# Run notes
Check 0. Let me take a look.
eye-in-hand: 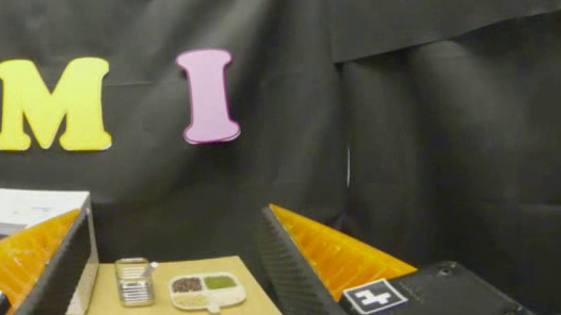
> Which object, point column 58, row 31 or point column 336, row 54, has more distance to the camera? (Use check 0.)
Point column 336, row 54.
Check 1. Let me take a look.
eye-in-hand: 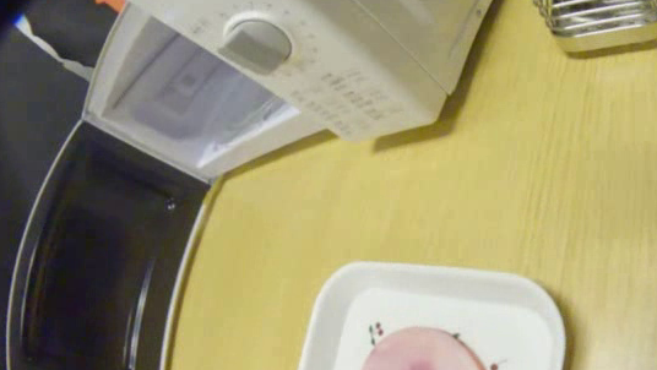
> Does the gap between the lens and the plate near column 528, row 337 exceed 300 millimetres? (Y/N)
N.
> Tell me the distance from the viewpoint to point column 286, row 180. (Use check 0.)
Roughly 1091 millimetres.
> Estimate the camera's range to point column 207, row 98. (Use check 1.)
Roughly 486 millimetres.
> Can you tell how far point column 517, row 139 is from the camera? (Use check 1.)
Roughly 205 millimetres.
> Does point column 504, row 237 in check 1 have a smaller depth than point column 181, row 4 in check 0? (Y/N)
Y.
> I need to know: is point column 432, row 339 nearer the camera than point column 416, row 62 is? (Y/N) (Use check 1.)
Y.
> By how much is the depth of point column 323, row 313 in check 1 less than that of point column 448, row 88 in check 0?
558 millimetres.
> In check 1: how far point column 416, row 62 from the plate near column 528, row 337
Roughly 188 millimetres.
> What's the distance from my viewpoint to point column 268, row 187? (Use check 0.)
Roughly 1077 millimetres.
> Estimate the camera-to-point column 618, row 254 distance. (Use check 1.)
Roughly 124 millimetres.
